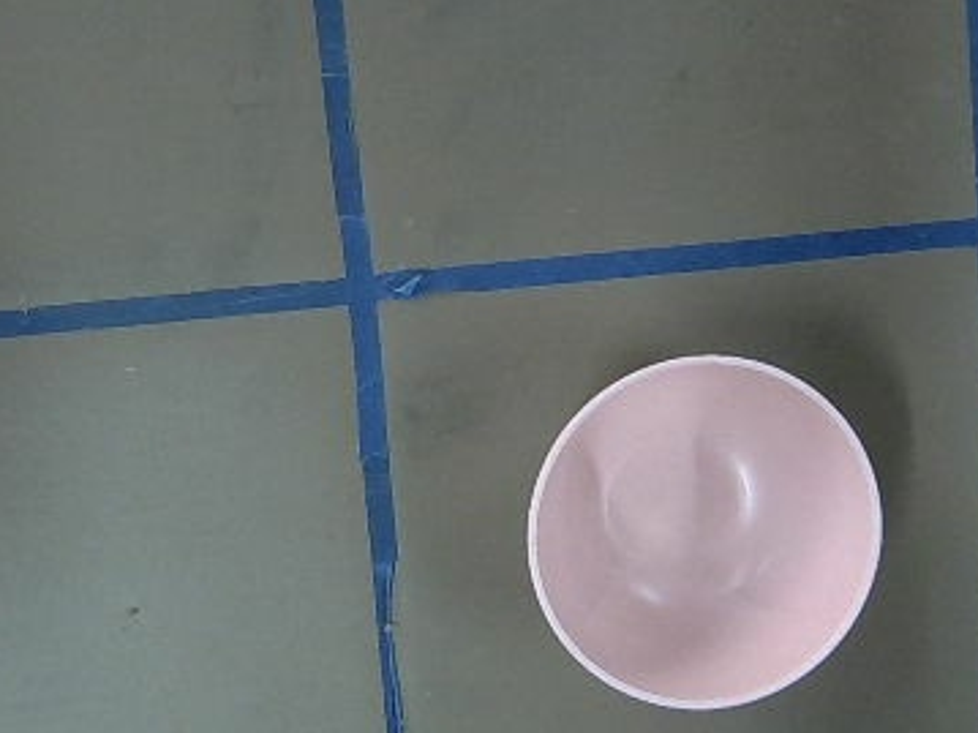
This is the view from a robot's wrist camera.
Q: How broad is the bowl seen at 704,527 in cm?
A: About 12 cm.
